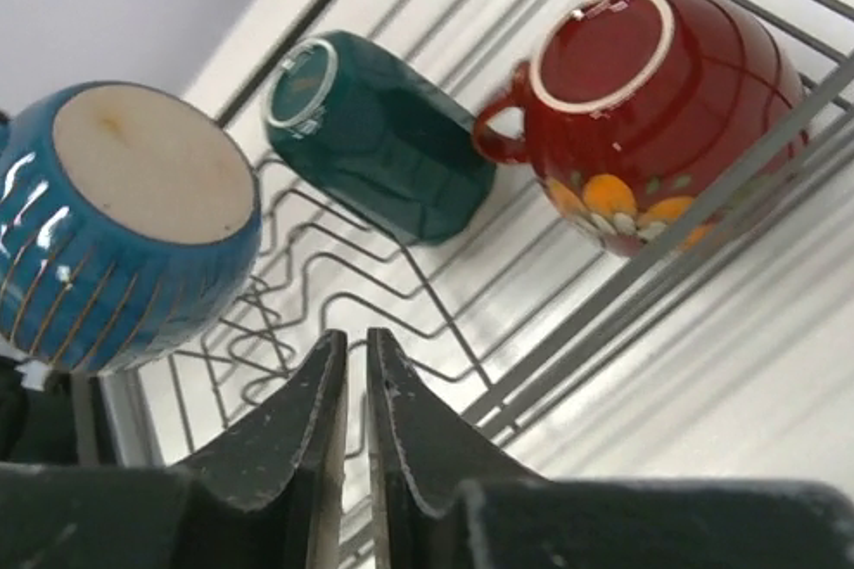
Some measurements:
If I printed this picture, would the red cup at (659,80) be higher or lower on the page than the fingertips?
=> Higher.
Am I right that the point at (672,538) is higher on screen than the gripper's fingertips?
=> No.
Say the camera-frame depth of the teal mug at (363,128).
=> 30.6 centimeters.
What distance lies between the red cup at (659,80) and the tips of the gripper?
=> 15.4 centimeters.
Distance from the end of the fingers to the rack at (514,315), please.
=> 22.2 centimeters.
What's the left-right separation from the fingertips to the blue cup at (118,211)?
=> Left by 6.3 centimeters.
